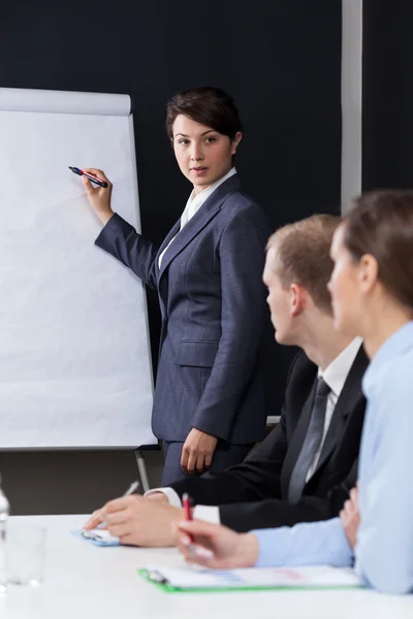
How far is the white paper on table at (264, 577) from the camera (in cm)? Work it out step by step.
Edge pixels: (145, 579), (358, 579)
Actual size: about 34.4 cm
Apparent size = 358 - 145 = 213 px
Focal length: about 1650 px
Depth = focal length * actual size / apparent size = 1650 * 34.4 / 213 = 266.5 cm
